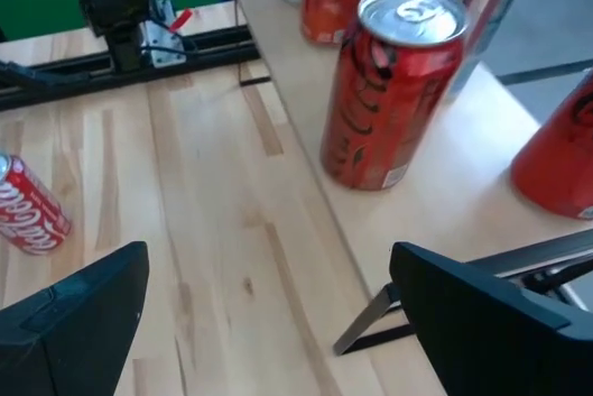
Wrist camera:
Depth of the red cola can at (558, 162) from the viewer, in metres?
0.225

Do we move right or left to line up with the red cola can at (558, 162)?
right

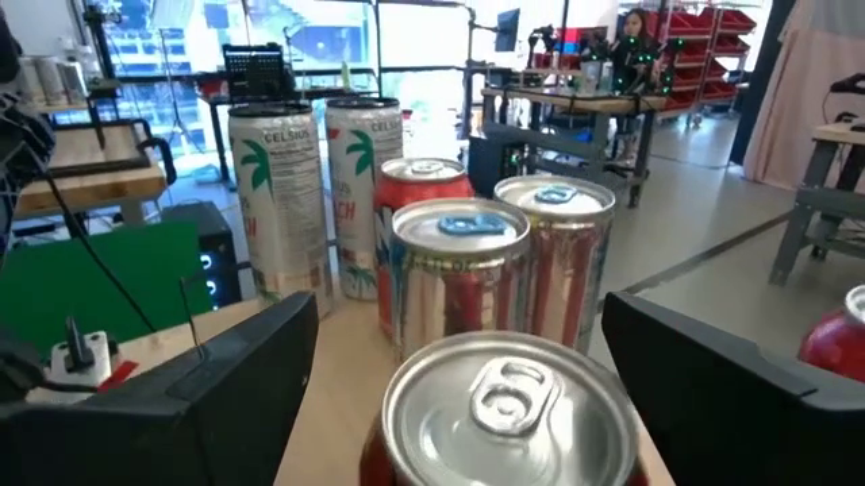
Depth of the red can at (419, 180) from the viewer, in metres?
0.259

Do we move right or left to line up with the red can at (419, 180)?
left

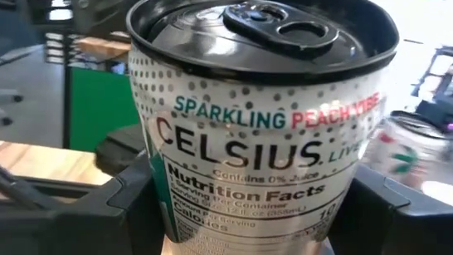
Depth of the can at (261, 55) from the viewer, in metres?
0.060

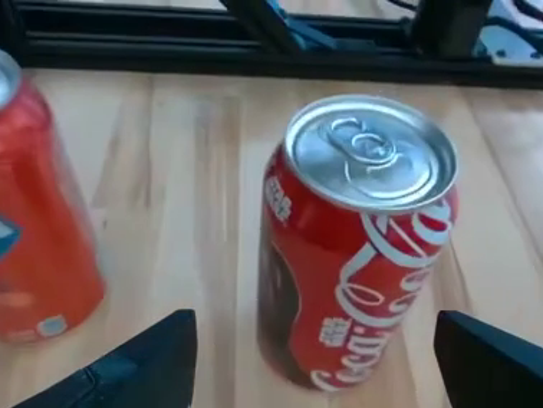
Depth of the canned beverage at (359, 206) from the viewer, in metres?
0.131

